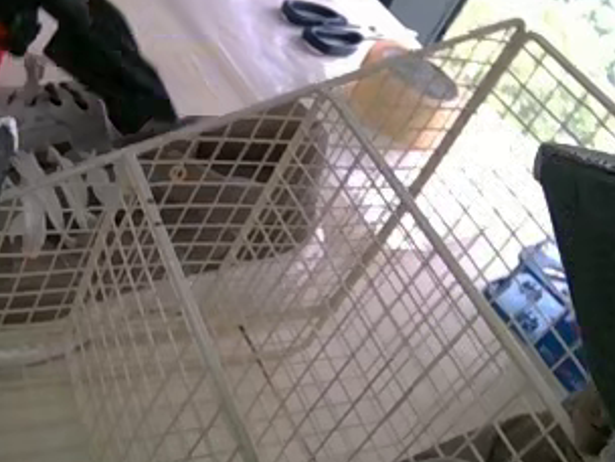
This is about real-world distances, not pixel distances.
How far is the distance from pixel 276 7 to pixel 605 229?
2.301ft

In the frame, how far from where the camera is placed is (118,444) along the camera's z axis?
1.160 feet

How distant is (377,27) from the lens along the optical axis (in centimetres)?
79.7

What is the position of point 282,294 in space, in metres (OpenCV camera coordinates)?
(-0.015, 0.036, 0.467)

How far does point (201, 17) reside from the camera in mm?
682

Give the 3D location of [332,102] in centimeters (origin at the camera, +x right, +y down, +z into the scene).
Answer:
(1.1, -5.7, 34.5)

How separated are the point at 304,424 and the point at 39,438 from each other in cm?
12.8

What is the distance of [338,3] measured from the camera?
818mm

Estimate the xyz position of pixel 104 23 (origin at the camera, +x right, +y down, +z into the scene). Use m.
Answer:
(-0.105, -0.107, 0.390)

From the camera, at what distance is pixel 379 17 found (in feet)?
2.76

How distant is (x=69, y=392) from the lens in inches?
14.32

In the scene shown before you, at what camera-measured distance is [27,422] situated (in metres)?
0.34

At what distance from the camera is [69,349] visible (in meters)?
0.38

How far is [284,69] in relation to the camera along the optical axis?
66.4cm
